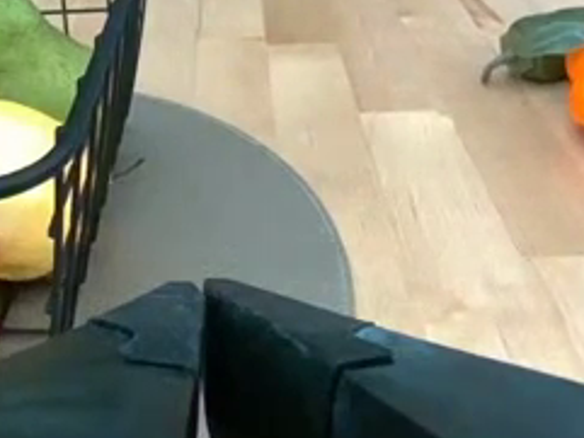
checking depth order, the surface at (437, 325) or the surface at (42, 364) nearer the camera?
surface at (42, 364)

Check if the surface at (42, 47) is closer to camera than the surface at (66, 373).
Nope.

What's the z-distance of the surface at (529, 250) from the camera? Answer in m. Round it.
0.36

is the camera less than 0.59 metres away from the surface at (127, 291)
Yep.

What's the distance from my viewpoint to the surface at (311, 298)? Answer in m. Round it.
0.33

